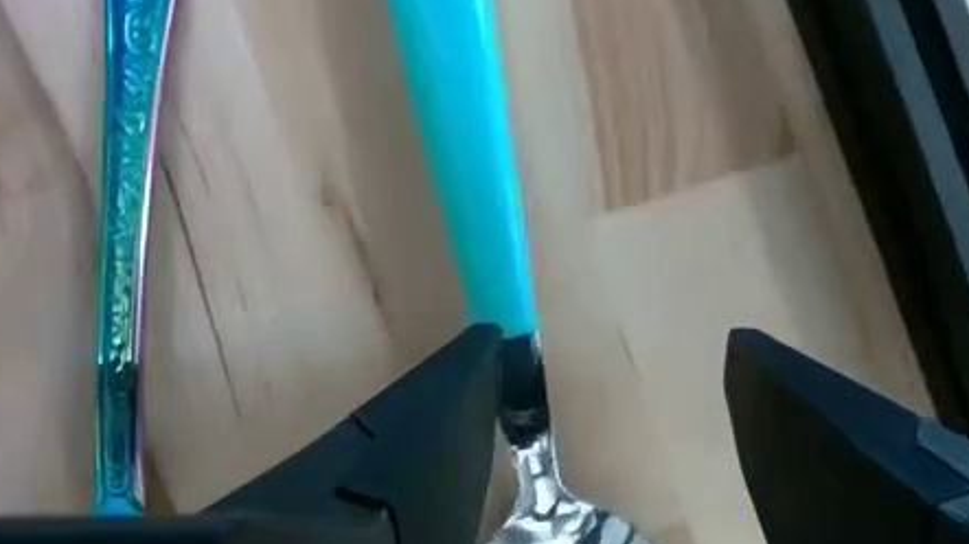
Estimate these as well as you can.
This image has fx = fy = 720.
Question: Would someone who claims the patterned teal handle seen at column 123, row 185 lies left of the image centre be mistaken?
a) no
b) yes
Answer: a

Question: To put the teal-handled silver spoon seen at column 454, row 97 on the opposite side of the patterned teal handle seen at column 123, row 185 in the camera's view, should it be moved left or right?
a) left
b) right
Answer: a

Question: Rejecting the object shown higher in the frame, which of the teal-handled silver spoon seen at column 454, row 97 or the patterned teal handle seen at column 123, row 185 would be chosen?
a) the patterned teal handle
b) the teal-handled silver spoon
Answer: a

